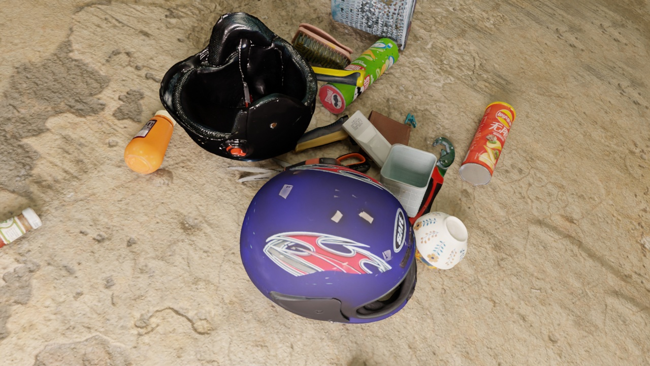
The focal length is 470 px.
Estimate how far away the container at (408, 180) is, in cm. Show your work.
Edges: (431, 153), (409, 217)
Physical size across the view ≈ 13.2 cm
Size in the image = √((431 - 409)² + (217 - 153)²) = 68 px
Distance from the camera = focal length · physical size / size in the image = 470 · 13.2 / 68 = 91.2 cm
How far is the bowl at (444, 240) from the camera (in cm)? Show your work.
Edges: (440, 211), (440, 269)
Physical size across the view ≈ 11.0 cm
Size in the image = 269 - 211 = 58 px
Distance from the camera = focal length · physical size / size in the image = 470 · 11.0 / 58 = 89.1 cm
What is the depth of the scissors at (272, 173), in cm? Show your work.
Edges: (239, 171), (335, 159)
Physical size across the view ≈ 17.7 cm
Size in the image = √((335 - 239)² + (171 - 159)²) = 97 px
Distance from the camera = focal length · physical size / size in the image = 470 · 17.7 / 97 = 85.8 cm
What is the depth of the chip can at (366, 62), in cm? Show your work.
Edges: (323, 107), (394, 42)
Physical size across the view ≈ 21.9 cm
Size in the image = √((394 - 323)² + (107 - 42)²) = 96 px
Distance from the camera = focal length · physical size / size in the image = 470 · 21.9 / 96 = 107.2 cm
